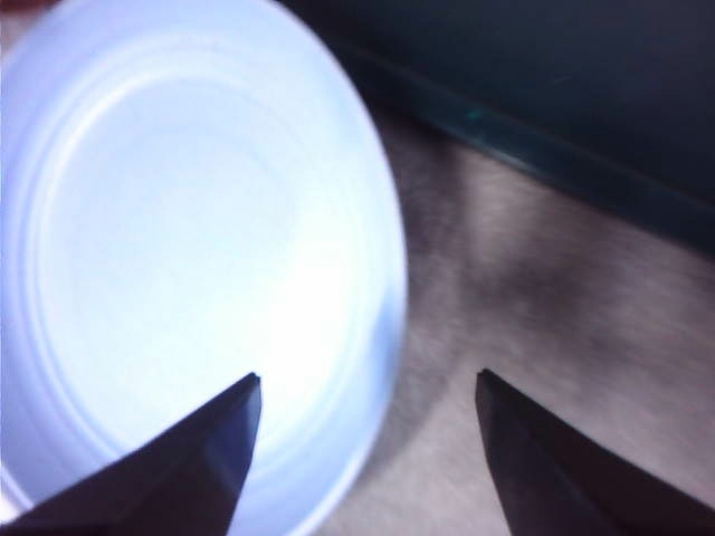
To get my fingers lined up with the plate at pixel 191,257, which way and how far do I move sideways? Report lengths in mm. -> 67 left
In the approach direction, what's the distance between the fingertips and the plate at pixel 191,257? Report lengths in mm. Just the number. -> 75
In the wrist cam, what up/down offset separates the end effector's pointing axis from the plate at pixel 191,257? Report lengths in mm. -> 6 up
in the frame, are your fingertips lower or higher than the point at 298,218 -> lower
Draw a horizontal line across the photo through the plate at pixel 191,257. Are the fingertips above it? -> no
